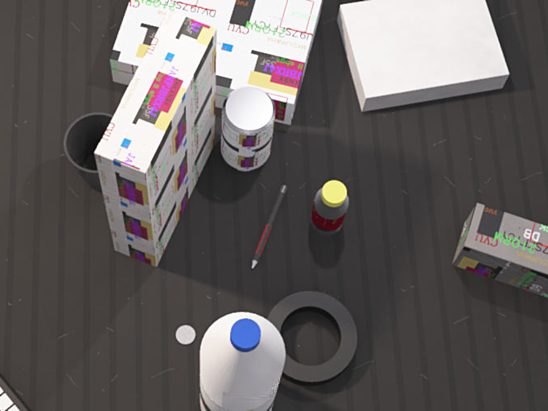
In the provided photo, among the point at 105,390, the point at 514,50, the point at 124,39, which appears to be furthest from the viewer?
the point at 514,50

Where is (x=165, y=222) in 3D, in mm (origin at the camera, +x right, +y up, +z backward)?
(-133, -20, -1360)

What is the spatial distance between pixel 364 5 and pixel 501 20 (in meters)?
0.206

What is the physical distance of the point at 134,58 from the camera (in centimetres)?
146.2

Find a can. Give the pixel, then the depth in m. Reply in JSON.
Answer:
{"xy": [247, 128], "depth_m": 1.369}

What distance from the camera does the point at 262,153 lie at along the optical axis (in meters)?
1.443

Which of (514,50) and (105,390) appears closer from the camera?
(105,390)

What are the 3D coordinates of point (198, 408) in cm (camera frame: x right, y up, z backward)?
(-9.2, -24.7, -135.9)

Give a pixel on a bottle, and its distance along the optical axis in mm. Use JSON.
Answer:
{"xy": [240, 364], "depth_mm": 1102}

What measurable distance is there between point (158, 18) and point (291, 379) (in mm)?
510

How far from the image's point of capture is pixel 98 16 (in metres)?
1.555

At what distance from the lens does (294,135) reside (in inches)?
59.23

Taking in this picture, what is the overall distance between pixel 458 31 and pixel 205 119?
1.324 feet

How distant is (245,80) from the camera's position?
1460mm

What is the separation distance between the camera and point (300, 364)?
136.2 cm

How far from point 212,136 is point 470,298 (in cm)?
39.3

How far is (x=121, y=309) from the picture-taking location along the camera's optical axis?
1.399m

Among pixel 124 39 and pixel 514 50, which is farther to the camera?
pixel 514 50

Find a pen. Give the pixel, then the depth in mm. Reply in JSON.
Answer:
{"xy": [269, 225], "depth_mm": 1445}

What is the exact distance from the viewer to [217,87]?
146.1cm
